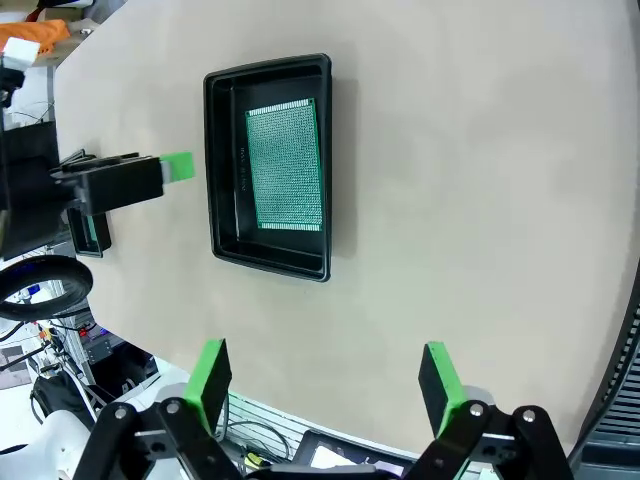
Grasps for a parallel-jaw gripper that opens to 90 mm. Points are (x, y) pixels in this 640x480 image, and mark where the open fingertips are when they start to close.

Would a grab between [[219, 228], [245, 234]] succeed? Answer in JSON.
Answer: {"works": false, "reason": "off_balance"}

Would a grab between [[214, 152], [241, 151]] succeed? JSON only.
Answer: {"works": true}

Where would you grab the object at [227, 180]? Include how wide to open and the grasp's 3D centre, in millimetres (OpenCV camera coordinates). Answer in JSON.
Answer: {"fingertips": [[316, 172], [357, 180]], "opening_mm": 40, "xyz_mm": [14, -62, 300]}

